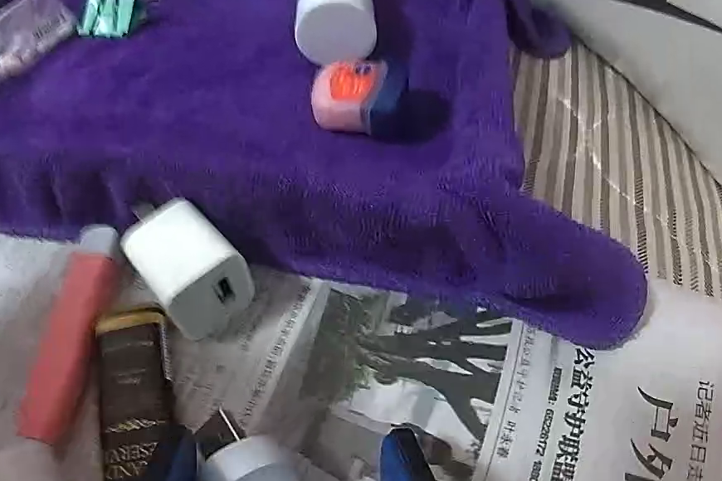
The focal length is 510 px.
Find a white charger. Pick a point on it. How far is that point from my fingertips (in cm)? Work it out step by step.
Where the fingertips would meet: pixel (292, 450), depth ≈ 12.9 cm
White charger: pixel (187, 264), depth ≈ 13.5 cm
Forward = object depth − fingertip depth = 13.5 − 12.9 = 0.6 cm
Right of the fingertips ≈ -2.8 cm
Down from the fingertips ≈ -4.9 cm
Total distance = √(forward² + right² + down²) = √(0.6² + (-2.8)² + (-4.9)²) = 5.7 cm
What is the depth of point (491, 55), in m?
0.162
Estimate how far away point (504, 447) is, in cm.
12.5
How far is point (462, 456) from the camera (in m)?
0.126
